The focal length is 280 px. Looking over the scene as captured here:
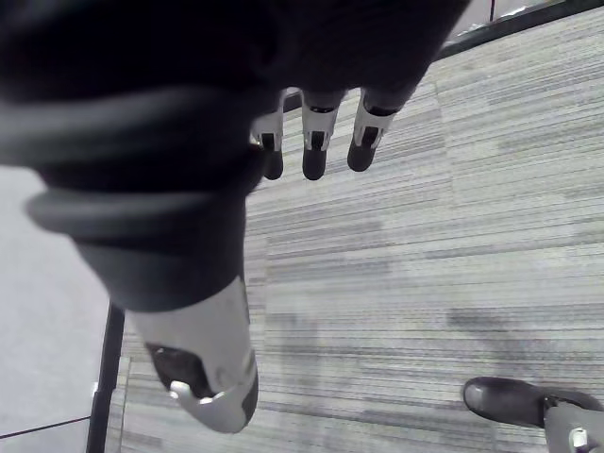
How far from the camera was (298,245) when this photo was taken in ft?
2.436

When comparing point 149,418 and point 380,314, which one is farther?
point 149,418

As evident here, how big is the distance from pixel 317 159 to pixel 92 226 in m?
0.150

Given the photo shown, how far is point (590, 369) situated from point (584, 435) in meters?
0.156

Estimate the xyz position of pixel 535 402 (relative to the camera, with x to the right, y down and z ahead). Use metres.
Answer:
(0.383, 0.263, 0.445)

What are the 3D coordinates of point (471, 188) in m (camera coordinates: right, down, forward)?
(0.366, -0.102, 0.590)

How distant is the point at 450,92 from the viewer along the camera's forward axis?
0.667 metres

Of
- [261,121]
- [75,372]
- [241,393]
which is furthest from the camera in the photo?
[75,372]

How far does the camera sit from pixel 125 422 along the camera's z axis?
861 mm

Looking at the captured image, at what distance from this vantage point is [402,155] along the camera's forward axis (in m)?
0.677

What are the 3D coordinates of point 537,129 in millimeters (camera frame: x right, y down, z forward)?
(484, -215, 563)

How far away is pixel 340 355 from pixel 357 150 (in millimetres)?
553

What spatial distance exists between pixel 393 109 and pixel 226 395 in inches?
5.01

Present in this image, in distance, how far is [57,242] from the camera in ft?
2.553

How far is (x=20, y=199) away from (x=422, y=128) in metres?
1.016

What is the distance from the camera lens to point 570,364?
1.497 ft

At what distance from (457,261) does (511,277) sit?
3.60 inches

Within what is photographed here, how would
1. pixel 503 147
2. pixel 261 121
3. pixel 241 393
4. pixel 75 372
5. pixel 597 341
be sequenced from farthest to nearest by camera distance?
pixel 75 372, pixel 503 147, pixel 597 341, pixel 261 121, pixel 241 393

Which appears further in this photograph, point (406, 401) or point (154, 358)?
point (406, 401)

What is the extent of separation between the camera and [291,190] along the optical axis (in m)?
0.805

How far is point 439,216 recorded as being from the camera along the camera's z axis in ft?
1.978

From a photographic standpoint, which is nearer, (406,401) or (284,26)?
(284,26)

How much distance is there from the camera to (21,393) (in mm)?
678
